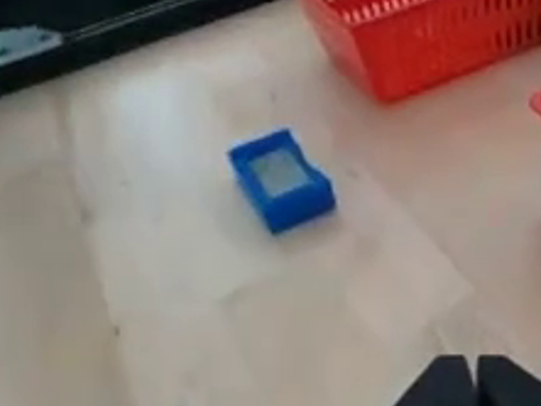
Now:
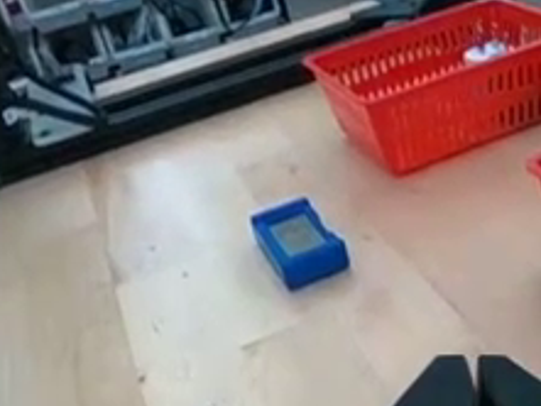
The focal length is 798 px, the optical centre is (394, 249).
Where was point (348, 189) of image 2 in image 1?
[333, 119]
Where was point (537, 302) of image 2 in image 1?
[538, 251]
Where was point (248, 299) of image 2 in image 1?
[228, 243]
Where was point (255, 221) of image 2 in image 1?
[234, 155]
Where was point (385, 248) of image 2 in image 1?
[373, 186]
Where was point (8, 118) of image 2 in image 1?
out of view
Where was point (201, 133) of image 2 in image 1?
[173, 51]
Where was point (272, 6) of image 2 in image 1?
out of view
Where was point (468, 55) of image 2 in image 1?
out of view
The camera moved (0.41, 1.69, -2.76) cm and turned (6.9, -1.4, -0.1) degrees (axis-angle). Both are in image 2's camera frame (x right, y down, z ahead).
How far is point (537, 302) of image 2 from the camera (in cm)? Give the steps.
Same point in image 1: (538, 251)
Lens distortion: small
With the camera's turn undone = (538, 251) rotated by (-6.9, 1.4, 0.1) degrees = (559, 348)
Shift in y = 348 - 302 = 46 px
Pixels from centre = 348 - 249 = 99 px
Depth = (focal length · move down - pixels from centre · move ahead) / shift = (798 · 1.69 - 99 · (-2.76)) / 46 = (1348.62 - (-273.24)) / 46 = 1621.86 / 46 = 35.3 cm
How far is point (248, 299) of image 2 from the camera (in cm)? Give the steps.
Same point in image 1: (228, 243)
Lens distortion: small
With the camera's turn undone = (228, 243) rotated by (-6.9, 1.4, 0.1) degrees = (247, 339)
Shift in y = 339 - 299 = 40 px
Pixels from centre = 339 - 249 = 90 px
Depth = (focal length · move down - pixels from centre · move ahead) / shift = (798 · 1.69 - 90 · (-2.76)) / 40 = (1348.62 - (-248.4)) / 40 = 1597.02 / 40 = 39.9 cm
